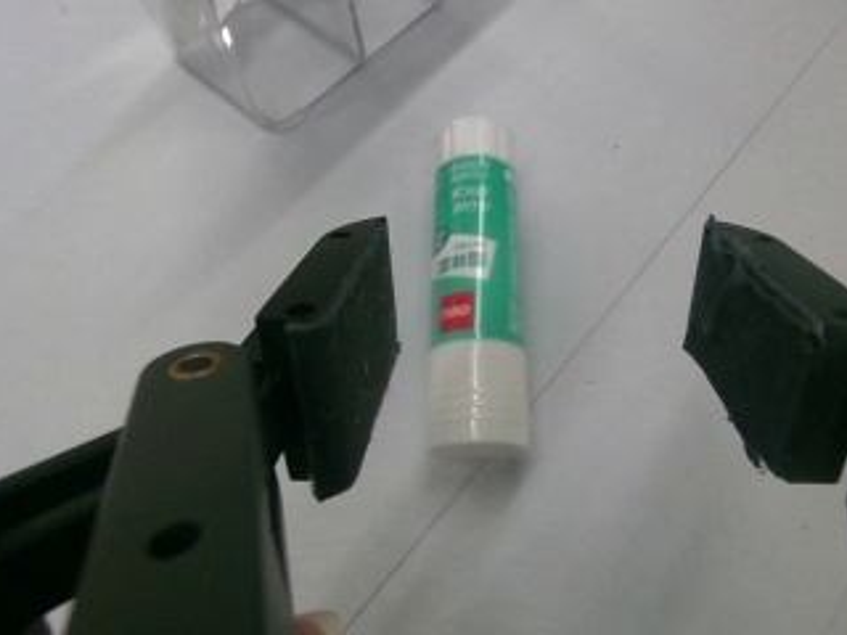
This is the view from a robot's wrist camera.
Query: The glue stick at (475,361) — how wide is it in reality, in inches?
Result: 0.9
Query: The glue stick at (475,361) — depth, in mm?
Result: 139
